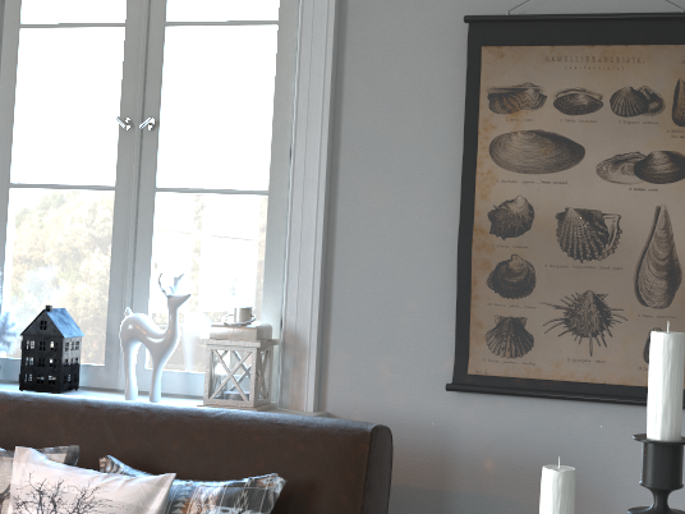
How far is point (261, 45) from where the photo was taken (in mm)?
3743

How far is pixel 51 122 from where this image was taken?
402cm

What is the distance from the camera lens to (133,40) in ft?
12.8

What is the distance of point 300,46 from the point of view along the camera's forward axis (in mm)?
3633

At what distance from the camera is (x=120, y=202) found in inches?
154

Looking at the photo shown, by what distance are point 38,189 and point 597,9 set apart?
2.00m

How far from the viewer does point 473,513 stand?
11.1 ft

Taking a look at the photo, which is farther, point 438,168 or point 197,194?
point 197,194

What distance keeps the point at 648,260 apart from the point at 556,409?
52cm

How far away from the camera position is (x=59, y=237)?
3.99 metres

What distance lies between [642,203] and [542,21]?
0.62 metres

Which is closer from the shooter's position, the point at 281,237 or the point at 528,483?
the point at 528,483

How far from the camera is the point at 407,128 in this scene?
350 cm

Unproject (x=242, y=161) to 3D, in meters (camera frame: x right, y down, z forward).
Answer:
(-0.33, -0.31, 3.75)

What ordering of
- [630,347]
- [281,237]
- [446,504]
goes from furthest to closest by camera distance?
[281,237] > [446,504] > [630,347]

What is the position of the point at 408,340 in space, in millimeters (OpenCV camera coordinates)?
(203, 257, 3481)

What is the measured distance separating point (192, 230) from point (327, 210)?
0.51m

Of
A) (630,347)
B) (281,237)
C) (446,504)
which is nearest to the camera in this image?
(630,347)

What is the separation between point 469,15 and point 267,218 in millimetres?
922

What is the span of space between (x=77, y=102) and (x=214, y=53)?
534 millimetres

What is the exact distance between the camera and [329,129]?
140 inches

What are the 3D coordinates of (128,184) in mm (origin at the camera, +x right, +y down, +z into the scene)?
(-715, -244, 3899)
